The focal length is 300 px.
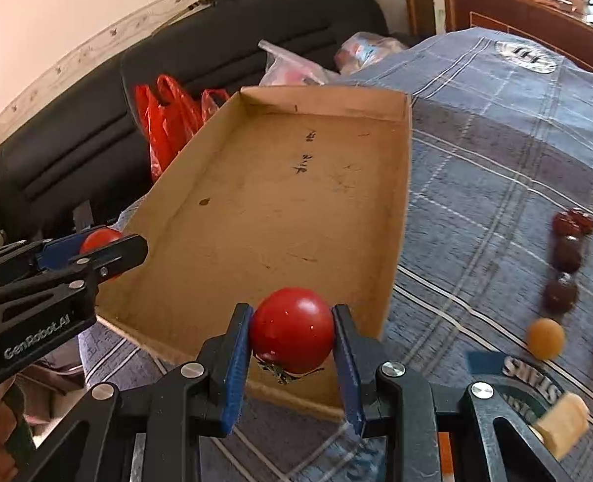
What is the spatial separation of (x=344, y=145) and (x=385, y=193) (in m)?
0.075

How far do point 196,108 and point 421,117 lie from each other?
0.819 metres

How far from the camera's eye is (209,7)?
88.1cm

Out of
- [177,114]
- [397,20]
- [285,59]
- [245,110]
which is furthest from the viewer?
[397,20]

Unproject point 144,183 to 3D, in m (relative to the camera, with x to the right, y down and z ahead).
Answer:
(-0.548, -0.207, 0.990)

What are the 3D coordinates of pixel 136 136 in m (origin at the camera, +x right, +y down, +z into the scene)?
(-0.570, -0.370, 0.932)

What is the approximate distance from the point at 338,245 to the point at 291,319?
12.6 cm

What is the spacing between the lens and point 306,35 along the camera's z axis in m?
0.945

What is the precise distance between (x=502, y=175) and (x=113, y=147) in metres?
1.140

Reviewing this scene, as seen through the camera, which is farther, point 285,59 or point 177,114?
point 177,114

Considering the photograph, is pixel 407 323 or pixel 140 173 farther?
pixel 140 173

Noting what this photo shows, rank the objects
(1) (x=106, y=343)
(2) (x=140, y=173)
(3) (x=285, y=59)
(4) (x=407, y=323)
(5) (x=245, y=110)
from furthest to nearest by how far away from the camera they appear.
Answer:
(2) (x=140, y=173) > (3) (x=285, y=59) > (5) (x=245, y=110) > (1) (x=106, y=343) > (4) (x=407, y=323)

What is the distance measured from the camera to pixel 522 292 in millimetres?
168

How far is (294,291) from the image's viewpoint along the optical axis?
0.111 m

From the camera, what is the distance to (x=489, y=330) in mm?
161

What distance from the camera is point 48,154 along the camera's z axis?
85.5 cm

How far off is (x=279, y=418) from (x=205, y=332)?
78 millimetres

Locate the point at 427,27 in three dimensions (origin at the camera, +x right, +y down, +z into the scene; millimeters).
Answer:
(616, -983, 1063)

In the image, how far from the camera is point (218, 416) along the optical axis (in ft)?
0.215

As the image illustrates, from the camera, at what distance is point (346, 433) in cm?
14.8

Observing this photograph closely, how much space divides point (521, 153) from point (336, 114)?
208 mm

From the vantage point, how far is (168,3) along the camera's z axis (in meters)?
0.866

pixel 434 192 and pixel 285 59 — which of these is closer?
pixel 434 192
